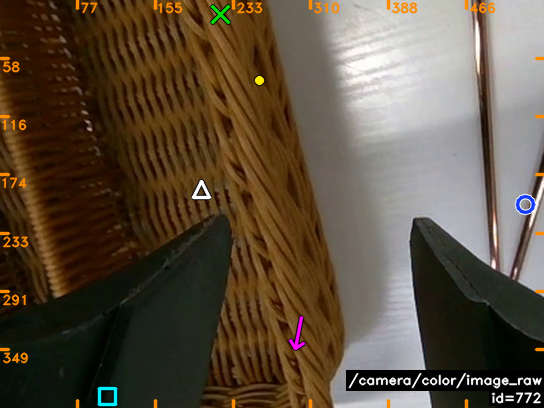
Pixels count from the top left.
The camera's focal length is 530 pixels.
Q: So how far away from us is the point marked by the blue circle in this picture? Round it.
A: 21 centimeters or so.
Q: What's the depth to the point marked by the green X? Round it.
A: It's 17 centimeters away.
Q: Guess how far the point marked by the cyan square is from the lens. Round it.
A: Its depth is about 8 centimeters.
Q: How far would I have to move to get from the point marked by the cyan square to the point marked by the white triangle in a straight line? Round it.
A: I get 18 centimeters.
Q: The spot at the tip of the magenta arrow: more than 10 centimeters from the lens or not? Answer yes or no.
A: Yes.
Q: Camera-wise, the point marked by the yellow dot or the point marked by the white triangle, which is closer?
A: The point marked by the yellow dot sits closer.
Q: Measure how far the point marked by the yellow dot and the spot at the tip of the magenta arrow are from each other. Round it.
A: About 11 centimeters apart.
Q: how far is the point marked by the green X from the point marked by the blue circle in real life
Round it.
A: ~14 centimeters
